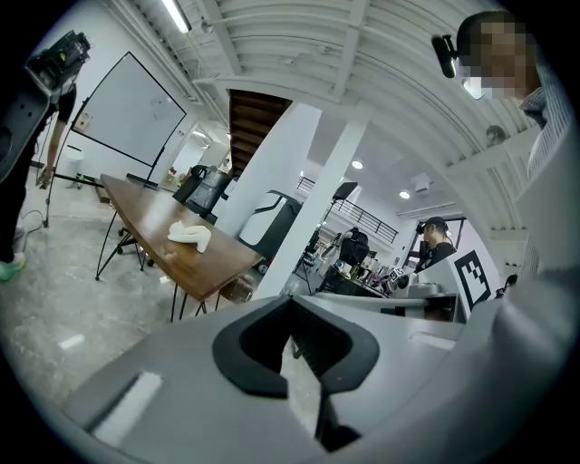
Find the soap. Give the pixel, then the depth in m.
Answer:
(189, 235), 0.435 m

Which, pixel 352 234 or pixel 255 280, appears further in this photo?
pixel 352 234

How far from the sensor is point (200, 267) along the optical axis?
0.374m

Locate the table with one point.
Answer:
[195, 263]

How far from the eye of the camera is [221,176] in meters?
2.482

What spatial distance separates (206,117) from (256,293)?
171.10 inches

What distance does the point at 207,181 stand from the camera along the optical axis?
2448mm

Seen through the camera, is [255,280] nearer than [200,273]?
No

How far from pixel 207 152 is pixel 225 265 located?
417.1cm

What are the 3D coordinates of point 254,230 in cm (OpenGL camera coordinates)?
(-46.5, -0.3, -175.1)

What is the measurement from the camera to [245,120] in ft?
7.633

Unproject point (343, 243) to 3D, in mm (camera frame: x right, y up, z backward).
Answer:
(908, -217, -2191)

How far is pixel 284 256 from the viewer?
1264mm

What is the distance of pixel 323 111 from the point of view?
148.3 centimetres

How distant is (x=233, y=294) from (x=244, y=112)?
3.162 m

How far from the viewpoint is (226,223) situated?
1.640m

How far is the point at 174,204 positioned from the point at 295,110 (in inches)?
77.56

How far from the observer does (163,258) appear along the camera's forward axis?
0.296 metres

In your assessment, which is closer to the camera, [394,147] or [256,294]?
[256,294]
